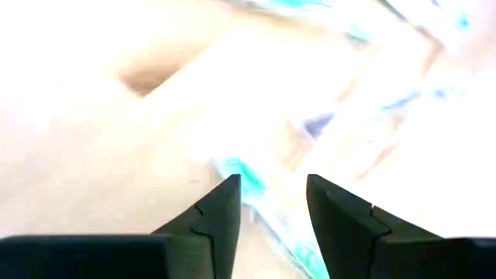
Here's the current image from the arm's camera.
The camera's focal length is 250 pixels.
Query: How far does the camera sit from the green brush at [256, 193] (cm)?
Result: 14.1 cm
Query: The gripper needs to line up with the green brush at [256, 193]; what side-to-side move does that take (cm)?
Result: 0.7 cm left
